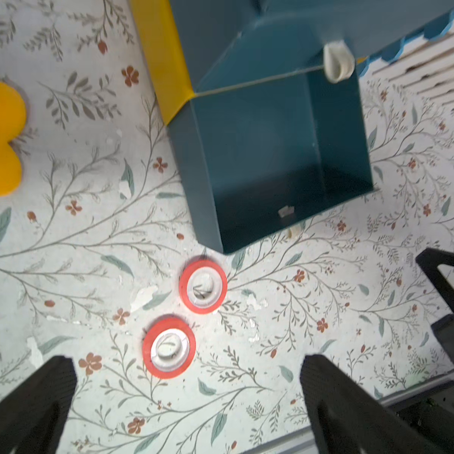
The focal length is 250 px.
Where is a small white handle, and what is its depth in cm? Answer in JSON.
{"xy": [339, 62], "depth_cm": 16.4}
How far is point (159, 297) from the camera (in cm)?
25.2
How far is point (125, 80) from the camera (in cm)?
23.5
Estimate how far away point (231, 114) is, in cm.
26.5
